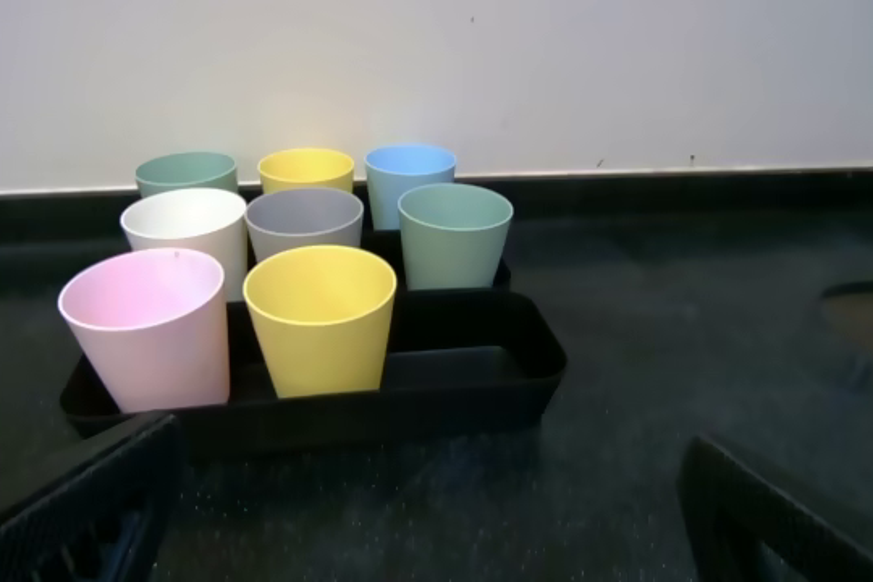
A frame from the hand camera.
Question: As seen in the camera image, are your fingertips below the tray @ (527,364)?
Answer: yes

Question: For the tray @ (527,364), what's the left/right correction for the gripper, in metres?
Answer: 0.064m to the right

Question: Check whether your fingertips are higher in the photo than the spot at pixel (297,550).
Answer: yes

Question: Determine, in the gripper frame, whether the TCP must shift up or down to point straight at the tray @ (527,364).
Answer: down

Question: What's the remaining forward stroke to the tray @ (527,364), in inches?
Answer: approx. 8.2in

